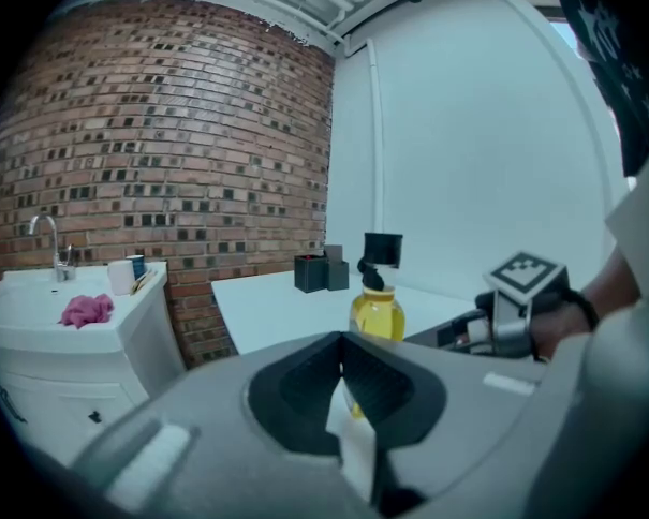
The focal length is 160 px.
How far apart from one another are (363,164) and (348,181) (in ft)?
0.415

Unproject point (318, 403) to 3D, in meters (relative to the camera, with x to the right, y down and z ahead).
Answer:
(-0.005, 0.087, 0.079)

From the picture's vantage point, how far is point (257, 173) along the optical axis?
0.693 meters

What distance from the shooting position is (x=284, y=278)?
2.274ft

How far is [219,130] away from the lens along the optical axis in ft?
1.750

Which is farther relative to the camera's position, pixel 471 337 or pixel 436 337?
pixel 436 337

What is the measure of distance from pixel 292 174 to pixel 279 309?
0.707 metres

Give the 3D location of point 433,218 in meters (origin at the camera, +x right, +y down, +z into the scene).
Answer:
(0.411, -0.155, 0.523)

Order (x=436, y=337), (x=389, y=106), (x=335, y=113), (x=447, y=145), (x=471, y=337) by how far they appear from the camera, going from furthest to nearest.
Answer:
1. (x=335, y=113)
2. (x=389, y=106)
3. (x=447, y=145)
4. (x=436, y=337)
5. (x=471, y=337)

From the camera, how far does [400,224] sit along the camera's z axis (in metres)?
0.628

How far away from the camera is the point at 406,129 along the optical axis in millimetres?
543

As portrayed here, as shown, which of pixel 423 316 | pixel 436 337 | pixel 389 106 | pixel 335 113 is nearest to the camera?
pixel 436 337

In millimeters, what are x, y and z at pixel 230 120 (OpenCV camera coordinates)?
(-447, -634, 547)

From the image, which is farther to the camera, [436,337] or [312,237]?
[312,237]

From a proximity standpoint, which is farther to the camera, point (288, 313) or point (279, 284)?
point (279, 284)

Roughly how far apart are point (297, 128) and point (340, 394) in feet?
3.626

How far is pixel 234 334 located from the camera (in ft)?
0.962

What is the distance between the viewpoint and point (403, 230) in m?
0.619

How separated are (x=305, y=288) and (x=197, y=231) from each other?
51.6 cm

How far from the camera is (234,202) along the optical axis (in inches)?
25.84

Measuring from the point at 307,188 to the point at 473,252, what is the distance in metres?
0.848

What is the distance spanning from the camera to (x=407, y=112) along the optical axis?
20.42 inches

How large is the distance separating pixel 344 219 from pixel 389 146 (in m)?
0.435
